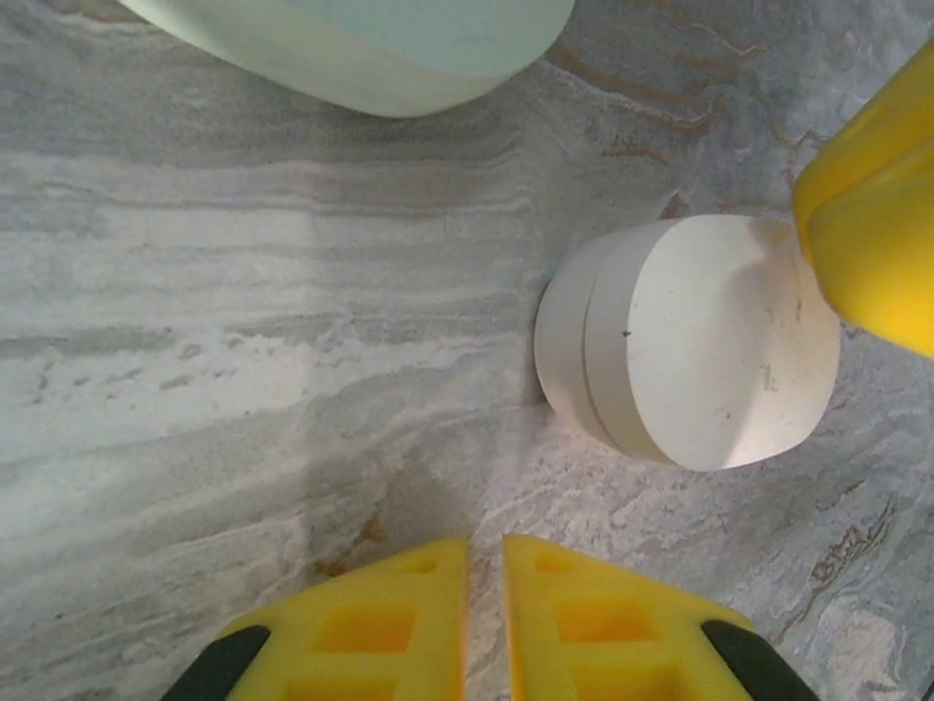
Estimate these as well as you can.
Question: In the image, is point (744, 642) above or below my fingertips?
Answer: below

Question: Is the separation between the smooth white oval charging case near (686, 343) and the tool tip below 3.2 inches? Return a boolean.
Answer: true

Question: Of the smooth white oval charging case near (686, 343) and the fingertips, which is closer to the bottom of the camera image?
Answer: the fingertips

